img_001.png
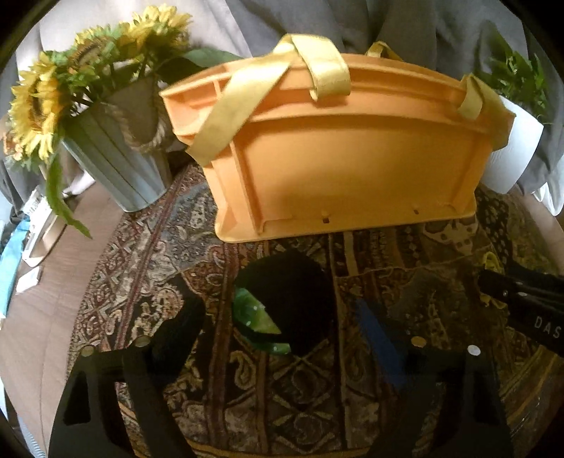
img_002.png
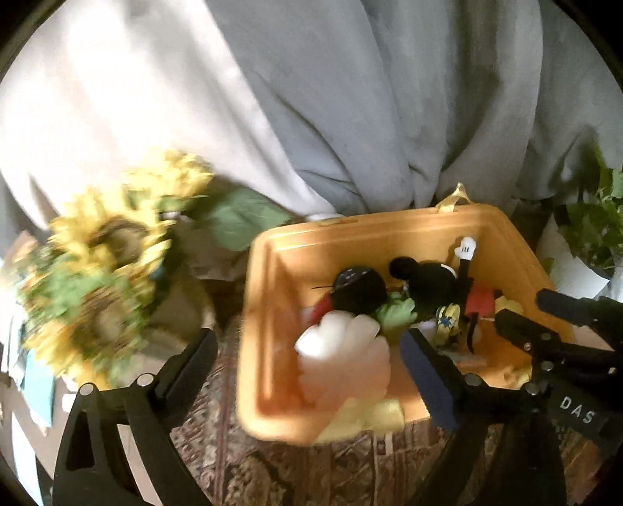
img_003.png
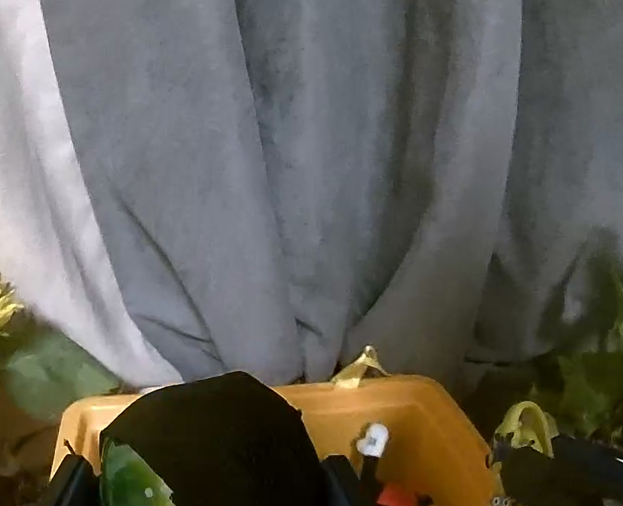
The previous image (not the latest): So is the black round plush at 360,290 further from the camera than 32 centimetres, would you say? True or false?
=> False
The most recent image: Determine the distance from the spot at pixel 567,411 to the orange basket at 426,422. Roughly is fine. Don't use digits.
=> Twelve centimetres
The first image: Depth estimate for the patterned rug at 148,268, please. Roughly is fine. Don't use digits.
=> Nineteen centimetres
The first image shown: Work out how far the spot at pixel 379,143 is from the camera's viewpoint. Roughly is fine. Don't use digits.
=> Thirteen centimetres
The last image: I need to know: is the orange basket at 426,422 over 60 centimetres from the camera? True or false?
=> False
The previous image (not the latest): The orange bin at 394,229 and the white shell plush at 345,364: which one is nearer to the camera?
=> The white shell plush
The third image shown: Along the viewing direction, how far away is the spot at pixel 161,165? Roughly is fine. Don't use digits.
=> Twenty-nine centimetres
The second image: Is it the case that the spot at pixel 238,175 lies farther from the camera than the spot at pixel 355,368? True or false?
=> True
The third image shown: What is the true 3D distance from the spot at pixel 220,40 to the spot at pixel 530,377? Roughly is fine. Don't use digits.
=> Forty-seven centimetres
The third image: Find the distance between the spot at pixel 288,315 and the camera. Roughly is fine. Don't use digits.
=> Thirty-six centimetres
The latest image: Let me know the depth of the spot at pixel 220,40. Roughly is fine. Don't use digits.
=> Twenty-five centimetres
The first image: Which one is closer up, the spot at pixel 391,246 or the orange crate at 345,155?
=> The orange crate at 345,155
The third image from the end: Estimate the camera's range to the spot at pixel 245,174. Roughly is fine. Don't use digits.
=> Fourteen centimetres
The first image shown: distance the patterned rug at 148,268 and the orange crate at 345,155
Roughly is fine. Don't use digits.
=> Twenty-one centimetres
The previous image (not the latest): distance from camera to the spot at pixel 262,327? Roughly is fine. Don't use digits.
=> Eighteen centimetres
